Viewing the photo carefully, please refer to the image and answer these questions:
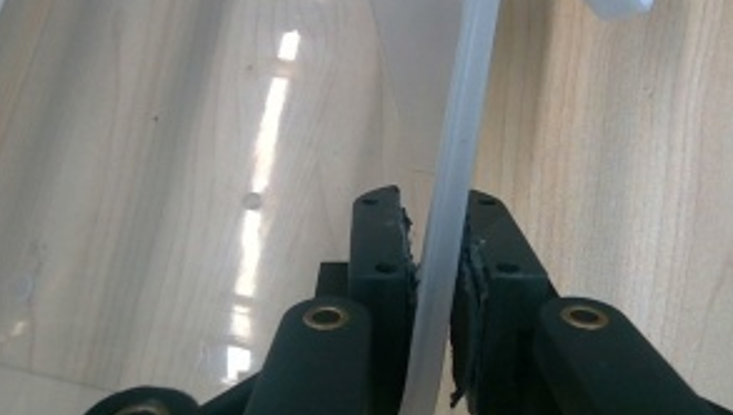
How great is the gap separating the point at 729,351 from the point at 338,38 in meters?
0.164

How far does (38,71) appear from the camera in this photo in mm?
222

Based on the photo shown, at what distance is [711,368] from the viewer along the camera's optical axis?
0.152 meters

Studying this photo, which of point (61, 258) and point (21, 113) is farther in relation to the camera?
point (21, 113)

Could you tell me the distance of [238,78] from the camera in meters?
0.206

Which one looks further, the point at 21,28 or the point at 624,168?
the point at 21,28

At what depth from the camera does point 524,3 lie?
0.196 metres

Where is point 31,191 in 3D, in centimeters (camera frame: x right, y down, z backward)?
(-12.5, -0.6, -20.7)

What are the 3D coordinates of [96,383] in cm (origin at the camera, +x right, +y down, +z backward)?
(-9.1, 6.0, -18.2)

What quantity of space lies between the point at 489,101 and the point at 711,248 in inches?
3.33

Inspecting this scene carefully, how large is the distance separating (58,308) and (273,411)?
0.541ft

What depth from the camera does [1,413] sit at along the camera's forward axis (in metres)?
0.185

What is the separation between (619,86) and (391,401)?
0.146 meters

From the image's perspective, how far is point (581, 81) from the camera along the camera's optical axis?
7.26 inches

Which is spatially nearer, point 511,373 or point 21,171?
point 511,373

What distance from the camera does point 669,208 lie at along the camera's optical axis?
0.167m

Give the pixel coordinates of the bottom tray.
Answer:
(454,178)

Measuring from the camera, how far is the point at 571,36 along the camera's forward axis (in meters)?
0.190
